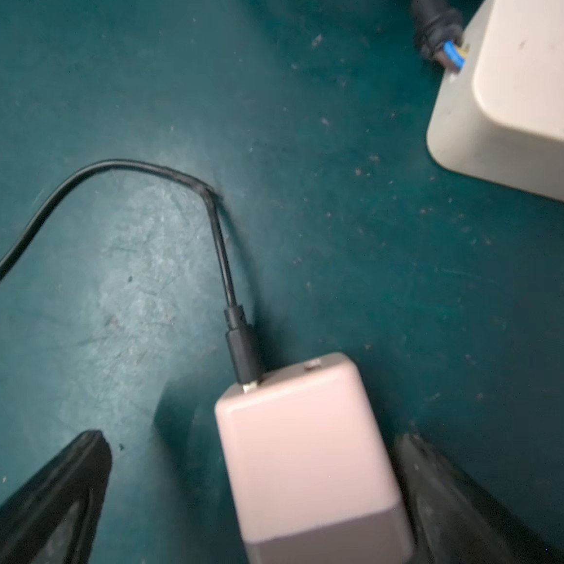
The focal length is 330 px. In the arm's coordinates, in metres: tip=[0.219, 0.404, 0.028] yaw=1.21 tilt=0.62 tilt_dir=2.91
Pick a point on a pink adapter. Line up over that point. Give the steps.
Pink adapter: pixel (306, 450)
Spot straight below the gripper: (243, 452)
Gap right in the picture ≈ 0.018 m
Gap up in the picture ≈ 0.004 m
Picture right, in the arm's axes = (cos(yaw), sin(yaw)) = (cos(1.21), sin(1.21)) = (0.353, 0.936)
Picture up, in the arm's axes = (-sin(yaw), cos(yaw)) = (-0.936, 0.353)
Move = gap right × picture right + gap up × picture up = 0.018 × (0.353, 0.936) + 0.004 × (-0.936, 0.353) = (0.003, 0.018) m
Target = tip + move = (0.219, 0.404) + (0.003, 0.018) = (0.222, 0.422) m
Distance to move = √(0.003² + 0.018²) = 0.018 m
Lined up before the move (within 0.02 m)? 0.018 < 0.02, so yes
